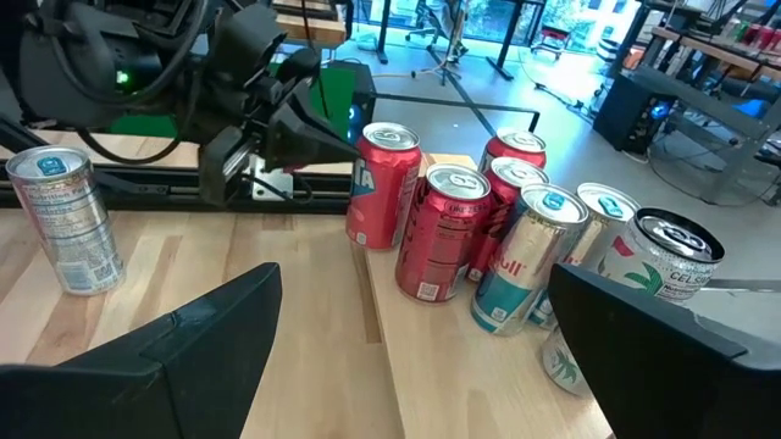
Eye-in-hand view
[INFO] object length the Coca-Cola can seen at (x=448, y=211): 0.13 m
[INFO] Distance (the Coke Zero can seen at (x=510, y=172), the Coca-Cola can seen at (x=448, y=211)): 0.08 m
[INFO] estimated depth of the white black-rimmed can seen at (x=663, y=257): 0.24 m
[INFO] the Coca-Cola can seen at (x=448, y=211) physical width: 0.06 m
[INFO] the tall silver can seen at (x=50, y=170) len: 0.14 m
